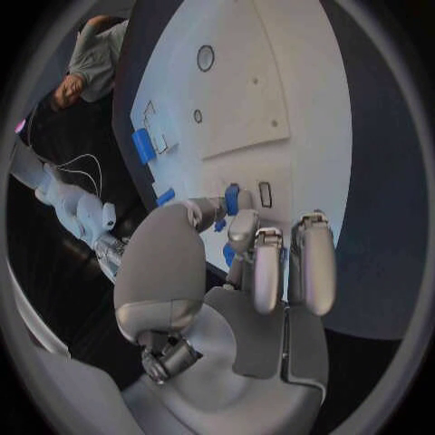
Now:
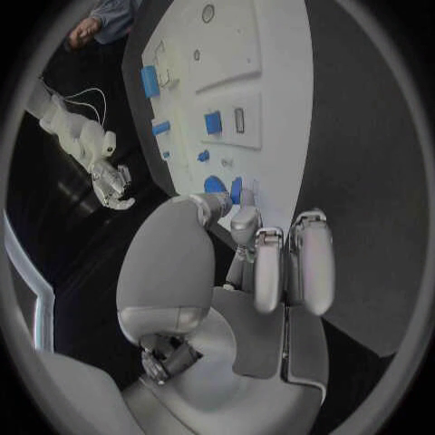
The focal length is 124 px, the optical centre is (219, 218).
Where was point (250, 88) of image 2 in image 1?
[276, 156]
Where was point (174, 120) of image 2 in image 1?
[179, 189]
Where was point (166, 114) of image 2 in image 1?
[168, 181]
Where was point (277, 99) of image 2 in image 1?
[311, 168]
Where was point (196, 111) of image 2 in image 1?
[206, 181]
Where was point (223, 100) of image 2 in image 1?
[241, 170]
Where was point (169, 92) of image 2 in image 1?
[168, 158]
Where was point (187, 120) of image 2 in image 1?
[195, 189]
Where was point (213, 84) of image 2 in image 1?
[226, 153]
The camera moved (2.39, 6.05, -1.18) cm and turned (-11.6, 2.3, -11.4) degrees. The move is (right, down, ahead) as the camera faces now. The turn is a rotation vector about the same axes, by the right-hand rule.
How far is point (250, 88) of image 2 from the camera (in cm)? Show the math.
In image 1: (276, 156)
Lens distortion: too large to triangulate
Depth by eye ≈ 10.4 cm
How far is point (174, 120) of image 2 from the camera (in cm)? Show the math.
In image 1: (179, 189)
Lens distortion: too large to triangulate
Depth by eye ≈ 22.0 cm
